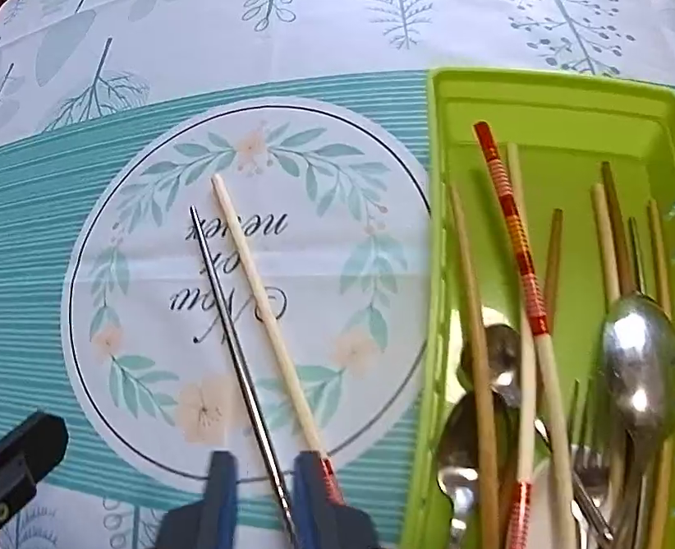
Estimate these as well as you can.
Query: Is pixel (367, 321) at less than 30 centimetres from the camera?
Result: Yes.
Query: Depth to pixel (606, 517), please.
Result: 15.7 centimetres.
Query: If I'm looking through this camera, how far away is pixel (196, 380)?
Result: 22.1 centimetres.
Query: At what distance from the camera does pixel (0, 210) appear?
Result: 29.3 centimetres.
